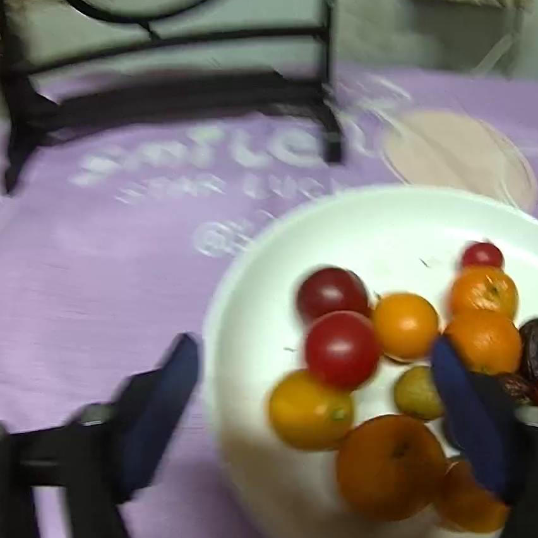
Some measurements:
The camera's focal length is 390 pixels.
If a second camera were placed far out along the first camera's view direction, facing back at it, which object would it see as closer, the cherry tomato at pixel [487, 252] or the red tomato at pixel [339, 352]? The cherry tomato.
Between saying the cherry tomato at pixel [487, 252] is on the photo's right and saying it is on the photo's left, which is the mistake, the first or the second? The second.
Which side of the red tomato at pixel [339, 352], right or left from the camera's view, is nearer to the cherry tomato at pixel [487, 252] for a hand to reach in? Right.
Using a depth slice that isolates whichever of the cherry tomato at pixel [487, 252] and the red tomato at pixel [339, 352] is nearer, would the slice exclude the red tomato at pixel [339, 352]? No.
